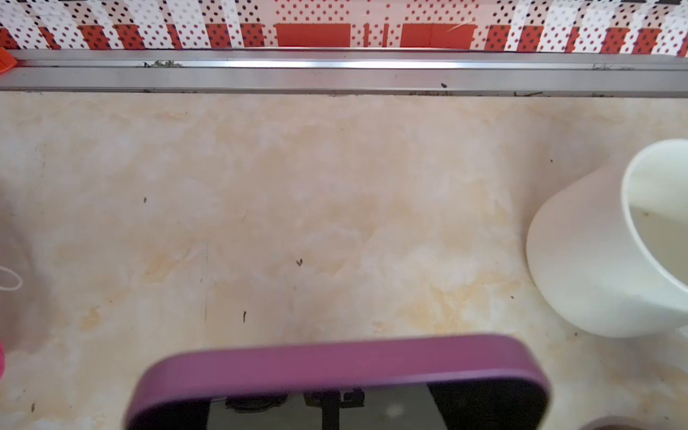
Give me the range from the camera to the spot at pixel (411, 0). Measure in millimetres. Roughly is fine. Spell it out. Three hundred eight millimetres
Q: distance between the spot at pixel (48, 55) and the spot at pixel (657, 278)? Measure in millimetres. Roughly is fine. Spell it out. Four hundred sixty-six millimetres
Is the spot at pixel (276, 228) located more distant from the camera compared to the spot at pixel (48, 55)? No
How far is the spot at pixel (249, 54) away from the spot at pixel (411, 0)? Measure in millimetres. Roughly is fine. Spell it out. One hundred fifty millimetres
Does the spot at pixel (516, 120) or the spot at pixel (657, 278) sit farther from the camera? The spot at pixel (516, 120)
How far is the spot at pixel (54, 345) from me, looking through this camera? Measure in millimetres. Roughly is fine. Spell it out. Two hundred twenty-three millimetres
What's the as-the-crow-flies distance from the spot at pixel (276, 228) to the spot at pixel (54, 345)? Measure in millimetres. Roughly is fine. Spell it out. One hundred fifty-two millimetres
